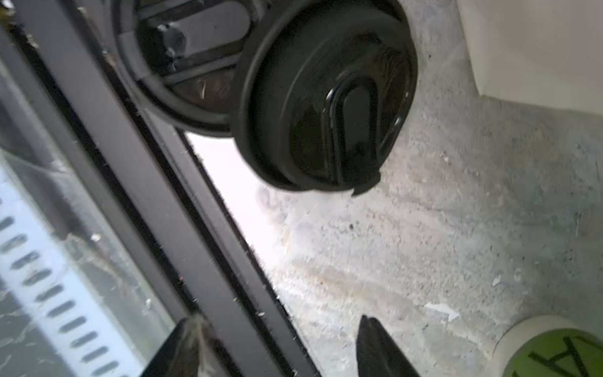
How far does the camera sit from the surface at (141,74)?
About 11.6 cm.
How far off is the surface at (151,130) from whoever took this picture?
About 17.1 cm.
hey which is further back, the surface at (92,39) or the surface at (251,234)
The surface at (251,234).
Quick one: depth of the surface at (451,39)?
About 17.3 cm.
